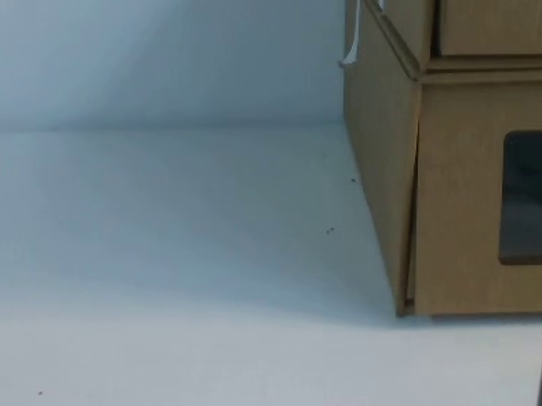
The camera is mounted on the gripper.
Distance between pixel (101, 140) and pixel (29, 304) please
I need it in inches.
about 10.4 in
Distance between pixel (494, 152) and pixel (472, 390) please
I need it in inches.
about 4.6 in
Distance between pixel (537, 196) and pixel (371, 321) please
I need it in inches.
about 4.4 in
